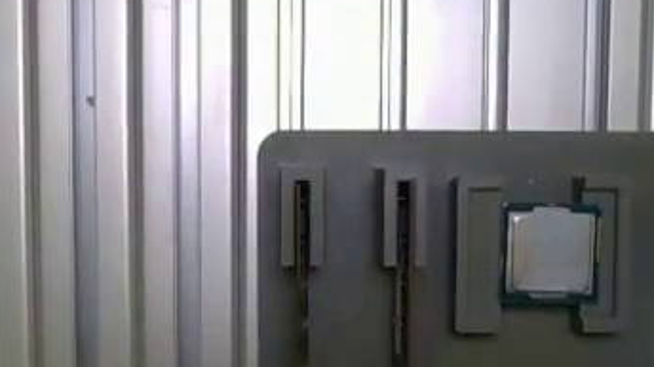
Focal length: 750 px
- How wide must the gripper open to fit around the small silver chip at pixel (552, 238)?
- About 33 millimetres across.
